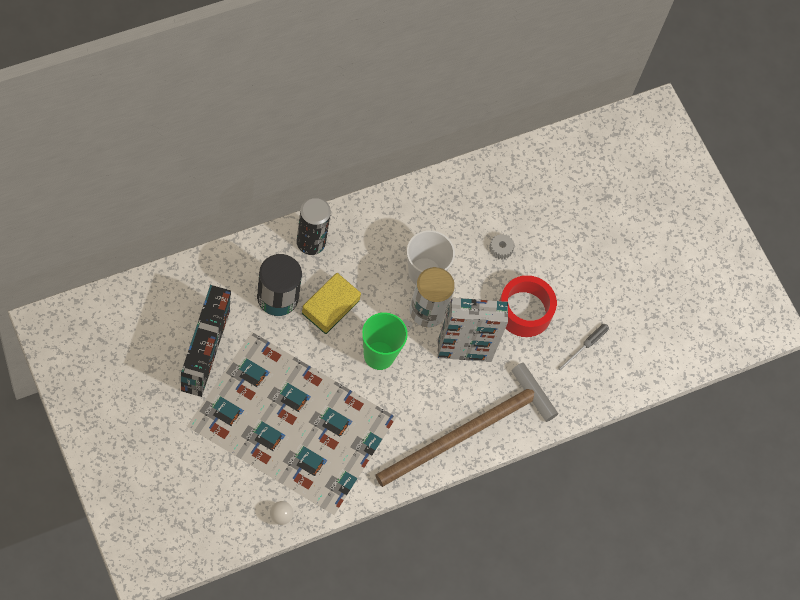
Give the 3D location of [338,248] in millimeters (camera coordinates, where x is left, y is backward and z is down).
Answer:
(111, -3314, -93)

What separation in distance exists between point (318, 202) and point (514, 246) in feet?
1.26

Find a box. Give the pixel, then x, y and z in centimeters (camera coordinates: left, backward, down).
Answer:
(205, 341), at (33.0, -311.2, 7.0)

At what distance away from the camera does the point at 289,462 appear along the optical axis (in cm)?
314.1

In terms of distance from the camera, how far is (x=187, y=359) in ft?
10.16

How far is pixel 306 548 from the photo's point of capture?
375.5cm

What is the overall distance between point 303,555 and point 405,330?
2.584 ft

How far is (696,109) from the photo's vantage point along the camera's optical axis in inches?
168.50

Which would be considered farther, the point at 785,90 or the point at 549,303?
the point at 785,90

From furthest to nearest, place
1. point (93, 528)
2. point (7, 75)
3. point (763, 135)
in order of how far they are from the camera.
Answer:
point (763, 135), point (93, 528), point (7, 75)

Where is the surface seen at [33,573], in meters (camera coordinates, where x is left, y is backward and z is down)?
(0.735, -3.674, 0.548)

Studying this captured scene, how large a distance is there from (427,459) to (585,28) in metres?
0.86

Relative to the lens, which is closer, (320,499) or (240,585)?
(320,499)

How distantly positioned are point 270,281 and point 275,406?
0.716 feet

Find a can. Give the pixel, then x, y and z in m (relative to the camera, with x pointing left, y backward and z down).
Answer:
[313, 226], at (0.151, -3.191, -0.128)

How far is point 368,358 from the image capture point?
3.19m

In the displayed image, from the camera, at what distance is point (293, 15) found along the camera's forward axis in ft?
9.46

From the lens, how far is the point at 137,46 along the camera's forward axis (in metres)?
2.77

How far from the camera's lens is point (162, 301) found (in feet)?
10.62
